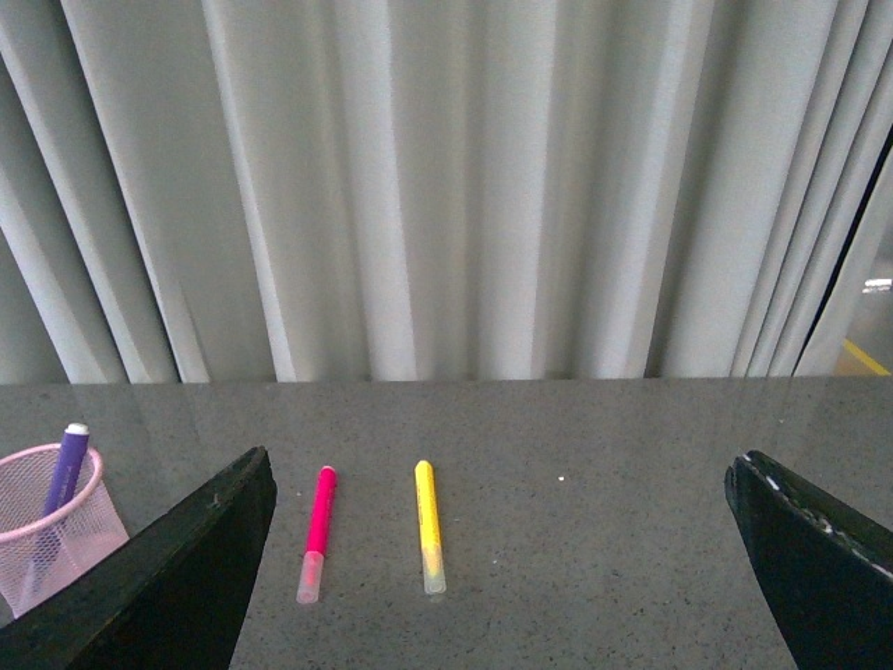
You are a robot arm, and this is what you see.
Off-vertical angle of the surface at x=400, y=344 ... 6 deg
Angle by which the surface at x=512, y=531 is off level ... 0 deg
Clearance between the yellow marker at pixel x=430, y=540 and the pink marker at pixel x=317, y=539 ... 0.071 m
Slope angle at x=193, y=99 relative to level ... 82 deg
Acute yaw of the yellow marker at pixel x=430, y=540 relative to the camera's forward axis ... 5 deg
